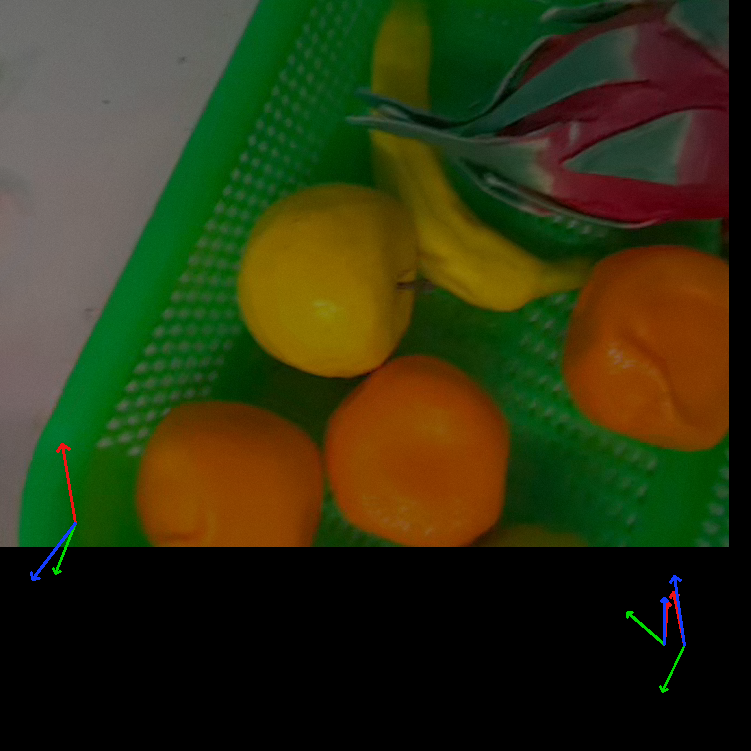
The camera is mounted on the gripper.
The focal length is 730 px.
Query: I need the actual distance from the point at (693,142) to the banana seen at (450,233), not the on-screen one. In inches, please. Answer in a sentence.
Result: It's about 3.7 inches.
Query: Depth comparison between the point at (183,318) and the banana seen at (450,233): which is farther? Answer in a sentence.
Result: The farther one is the banana seen at (450,233).
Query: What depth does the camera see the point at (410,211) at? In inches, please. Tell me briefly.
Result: About 13.0 inches.
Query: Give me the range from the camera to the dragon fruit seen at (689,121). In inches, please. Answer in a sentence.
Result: The camera is 11.4 inches from the dragon fruit seen at (689,121).
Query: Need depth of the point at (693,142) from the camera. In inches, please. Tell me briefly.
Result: 11.5 inches or so.
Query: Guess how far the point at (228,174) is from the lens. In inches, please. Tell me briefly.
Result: 10.9 inches from the camera.
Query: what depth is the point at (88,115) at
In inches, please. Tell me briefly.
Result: Depth: 15.1 inches.
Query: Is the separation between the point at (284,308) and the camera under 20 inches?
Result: yep
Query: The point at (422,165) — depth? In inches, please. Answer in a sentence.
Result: It's 13.1 inches away.
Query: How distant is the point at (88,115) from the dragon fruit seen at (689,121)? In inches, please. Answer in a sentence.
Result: That's roughly 11.3 inches.
